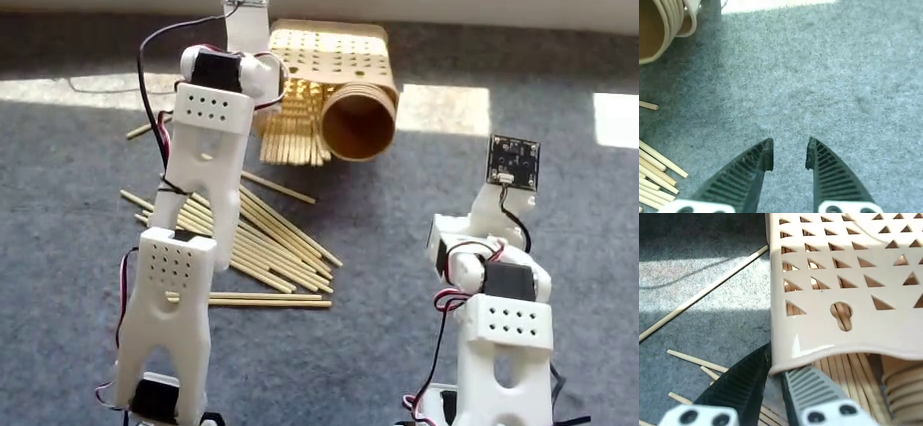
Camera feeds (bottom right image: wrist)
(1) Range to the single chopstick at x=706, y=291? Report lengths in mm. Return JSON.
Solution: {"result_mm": 229}
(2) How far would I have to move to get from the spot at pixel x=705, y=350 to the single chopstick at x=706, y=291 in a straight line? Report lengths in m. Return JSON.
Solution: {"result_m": 0.068}
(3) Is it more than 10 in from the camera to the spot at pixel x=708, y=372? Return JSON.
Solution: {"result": false}
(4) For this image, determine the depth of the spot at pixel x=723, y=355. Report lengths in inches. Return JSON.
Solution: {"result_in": 8.7}
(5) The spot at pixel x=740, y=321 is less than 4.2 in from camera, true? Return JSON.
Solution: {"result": false}
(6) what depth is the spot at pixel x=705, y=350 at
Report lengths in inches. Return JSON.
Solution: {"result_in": 8.7}
